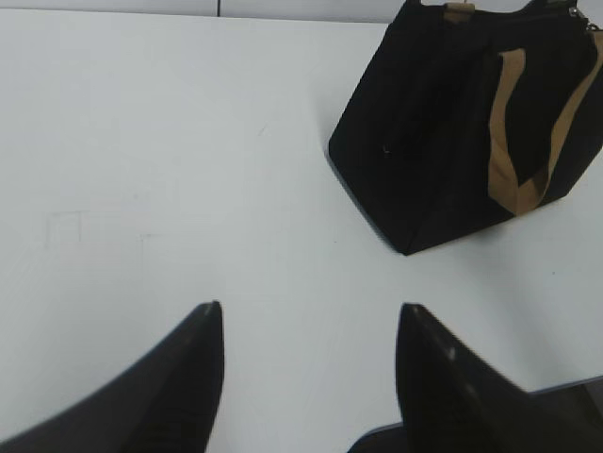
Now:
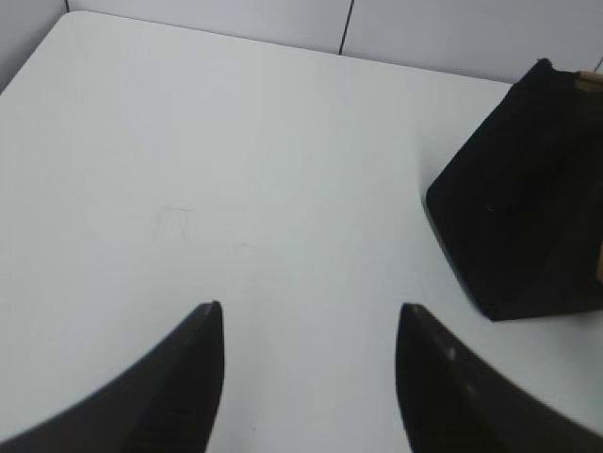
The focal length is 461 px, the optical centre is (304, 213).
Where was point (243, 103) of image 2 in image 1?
[121, 80]
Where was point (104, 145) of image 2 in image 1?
out of view
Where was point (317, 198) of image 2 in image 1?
[220, 169]
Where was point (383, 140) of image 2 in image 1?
[277, 99]
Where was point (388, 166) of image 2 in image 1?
[286, 125]
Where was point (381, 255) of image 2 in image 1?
[293, 214]
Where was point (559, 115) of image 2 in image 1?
[432, 52]
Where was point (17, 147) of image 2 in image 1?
out of view
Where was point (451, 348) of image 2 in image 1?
on the gripper
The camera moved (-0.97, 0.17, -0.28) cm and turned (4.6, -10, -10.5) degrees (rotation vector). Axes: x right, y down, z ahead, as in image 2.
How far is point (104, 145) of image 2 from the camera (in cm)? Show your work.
Match in image 1: out of view, so can't triangulate
Depth by eye ~ 44.8 cm
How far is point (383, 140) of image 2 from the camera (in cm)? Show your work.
Match in image 1: (277, 99)
Lens distortion: small
With the camera's turn undone = (277, 99) rotated by (-4.6, 10, 10.5) degrees = (375, 141)
Parallax in x = 375 - 383 = -8 px, too small to triangulate
Depth by eye ~ 54.2 cm
